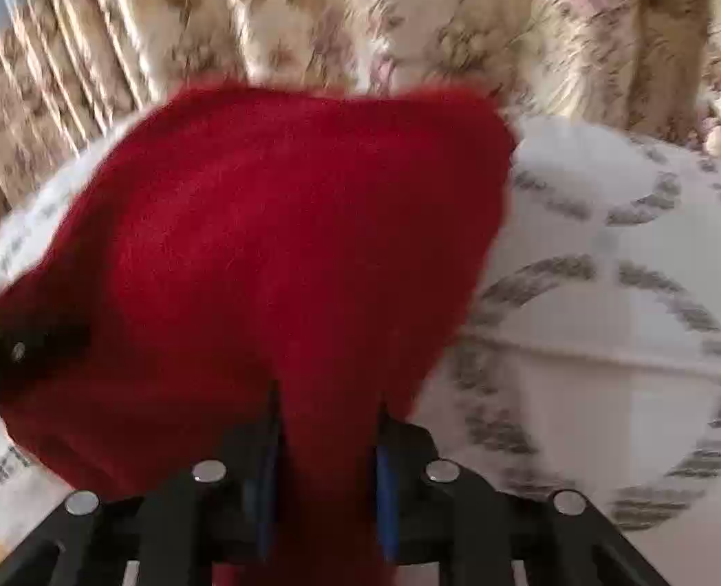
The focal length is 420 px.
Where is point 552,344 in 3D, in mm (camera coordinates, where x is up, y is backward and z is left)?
(-25, -189, -94)

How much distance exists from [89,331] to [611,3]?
50.1 cm

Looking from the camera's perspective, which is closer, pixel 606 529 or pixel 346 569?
pixel 606 529

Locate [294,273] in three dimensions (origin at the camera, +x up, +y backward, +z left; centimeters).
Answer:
(0.6, -12.9, 2.0)

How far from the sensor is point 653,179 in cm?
26.6

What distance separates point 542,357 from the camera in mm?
186

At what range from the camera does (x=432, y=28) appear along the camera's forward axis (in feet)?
1.382

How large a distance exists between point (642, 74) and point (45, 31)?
1.098m

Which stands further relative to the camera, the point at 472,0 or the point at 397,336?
the point at 472,0

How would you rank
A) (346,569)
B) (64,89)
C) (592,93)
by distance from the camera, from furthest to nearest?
(64,89) > (592,93) > (346,569)

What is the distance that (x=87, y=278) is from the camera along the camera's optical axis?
16.8 cm

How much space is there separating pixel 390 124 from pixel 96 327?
0.512 feet

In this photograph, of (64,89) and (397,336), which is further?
(64,89)

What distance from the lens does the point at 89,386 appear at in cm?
14.3

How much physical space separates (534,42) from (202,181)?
1.494 ft

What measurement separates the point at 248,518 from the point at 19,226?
1.474ft

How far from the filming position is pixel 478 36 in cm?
45.5

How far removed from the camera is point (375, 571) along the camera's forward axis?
0.095 metres

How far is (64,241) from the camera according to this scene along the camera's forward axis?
0.170 meters

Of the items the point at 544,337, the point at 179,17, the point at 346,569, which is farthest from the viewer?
the point at 179,17

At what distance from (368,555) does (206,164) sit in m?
0.168

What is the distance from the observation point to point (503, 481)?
0.497 ft

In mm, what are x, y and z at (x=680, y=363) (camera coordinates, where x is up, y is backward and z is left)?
(-37, -169, -165)
